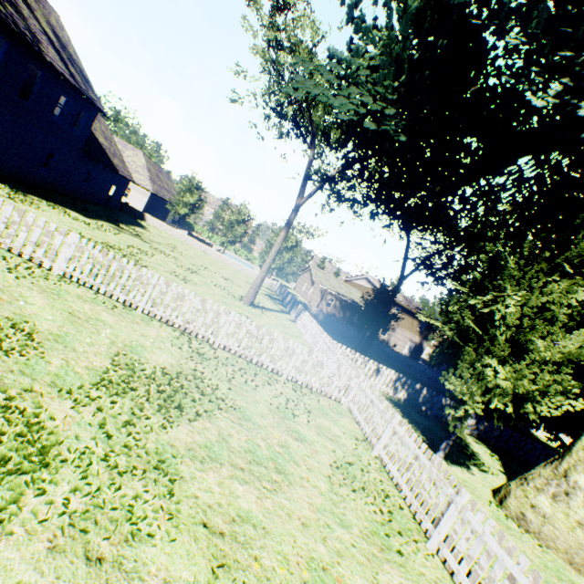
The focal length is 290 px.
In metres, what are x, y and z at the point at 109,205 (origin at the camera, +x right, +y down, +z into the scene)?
(-19.00, -8.96, 30.33)

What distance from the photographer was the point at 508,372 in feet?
26.5

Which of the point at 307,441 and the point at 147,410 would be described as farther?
the point at 307,441

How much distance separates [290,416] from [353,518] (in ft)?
9.02

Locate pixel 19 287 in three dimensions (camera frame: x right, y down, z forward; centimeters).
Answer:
(-623, -9, 668)

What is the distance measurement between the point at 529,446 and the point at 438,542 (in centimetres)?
1662

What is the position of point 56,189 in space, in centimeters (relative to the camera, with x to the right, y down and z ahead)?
(-1762, -767, 2181)

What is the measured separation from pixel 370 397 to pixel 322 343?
5.86 m

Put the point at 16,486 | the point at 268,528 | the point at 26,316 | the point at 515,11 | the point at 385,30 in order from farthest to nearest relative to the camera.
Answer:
the point at 385,30 → the point at 515,11 → the point at 26,316 → the point at 268,528 → the point at 16,486

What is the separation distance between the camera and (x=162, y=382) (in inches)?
237

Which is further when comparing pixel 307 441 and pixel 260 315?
pixel 260 315

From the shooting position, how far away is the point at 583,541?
769 centimetres

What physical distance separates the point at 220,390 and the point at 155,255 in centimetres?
1411

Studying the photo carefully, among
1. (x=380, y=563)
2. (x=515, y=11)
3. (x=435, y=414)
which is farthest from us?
(x=435, y=414)

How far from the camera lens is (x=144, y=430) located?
4.57m

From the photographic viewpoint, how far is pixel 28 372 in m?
4.53

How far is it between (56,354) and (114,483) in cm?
290

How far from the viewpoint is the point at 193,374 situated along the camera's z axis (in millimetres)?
6934

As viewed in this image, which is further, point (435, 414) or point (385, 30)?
point (435, 414)

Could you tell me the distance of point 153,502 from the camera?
11.9 ft

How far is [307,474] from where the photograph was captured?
5.70m

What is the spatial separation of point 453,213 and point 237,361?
12.6 m

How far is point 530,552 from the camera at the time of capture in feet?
24.0
